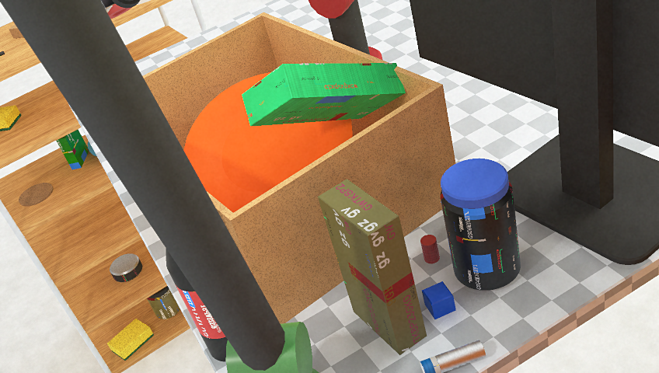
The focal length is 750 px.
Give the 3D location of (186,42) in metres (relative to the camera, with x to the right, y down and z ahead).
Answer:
(-0.297, -0.300, 1.562)

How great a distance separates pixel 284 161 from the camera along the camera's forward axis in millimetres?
986

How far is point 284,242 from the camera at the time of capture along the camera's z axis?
82.1 cm

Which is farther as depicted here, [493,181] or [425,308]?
[425,308]

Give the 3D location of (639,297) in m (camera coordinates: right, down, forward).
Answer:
(0.770, 0.275, 1.865)

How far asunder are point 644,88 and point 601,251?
18.6cm

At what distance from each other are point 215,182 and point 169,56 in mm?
625

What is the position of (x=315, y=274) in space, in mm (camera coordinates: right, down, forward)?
(-16, 102, 870)

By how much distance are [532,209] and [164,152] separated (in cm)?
55.4

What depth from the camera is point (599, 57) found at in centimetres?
76.3

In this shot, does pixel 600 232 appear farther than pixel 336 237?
Yes

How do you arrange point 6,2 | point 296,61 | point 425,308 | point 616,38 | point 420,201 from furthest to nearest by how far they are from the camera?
1. point 296,61
2. point 420,201
3. point 425,308
4. point 616,38
5. point 6,2

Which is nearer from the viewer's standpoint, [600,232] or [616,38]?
[616,38]

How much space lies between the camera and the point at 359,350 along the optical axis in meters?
0.813

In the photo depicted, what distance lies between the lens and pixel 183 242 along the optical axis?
1.767ft

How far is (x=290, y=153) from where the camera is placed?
99.0 centimetres

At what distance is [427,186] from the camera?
3.044 ft

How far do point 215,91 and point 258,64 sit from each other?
83 mm

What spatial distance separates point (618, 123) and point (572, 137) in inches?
2.11

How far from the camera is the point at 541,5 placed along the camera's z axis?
0.822 m

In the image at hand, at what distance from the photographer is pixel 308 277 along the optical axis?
86.5 centimetres

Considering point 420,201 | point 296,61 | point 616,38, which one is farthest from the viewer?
point 296,61

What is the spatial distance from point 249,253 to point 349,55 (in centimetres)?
33.7
